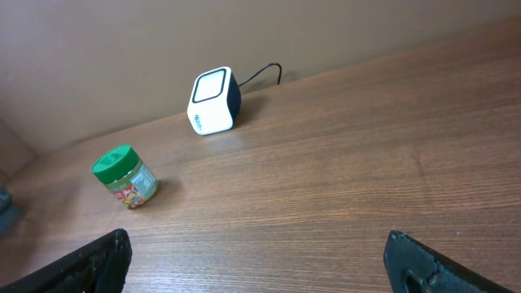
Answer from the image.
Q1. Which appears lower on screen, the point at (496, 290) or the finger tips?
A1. The point at (496, 290).

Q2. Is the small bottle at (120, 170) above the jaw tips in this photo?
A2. Yes.

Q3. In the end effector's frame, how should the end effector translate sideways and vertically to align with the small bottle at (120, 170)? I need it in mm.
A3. 204 millimeters left / 122 millimeters down.

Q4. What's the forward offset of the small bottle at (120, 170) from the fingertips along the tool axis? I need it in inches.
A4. Roughly 10.3 inches.

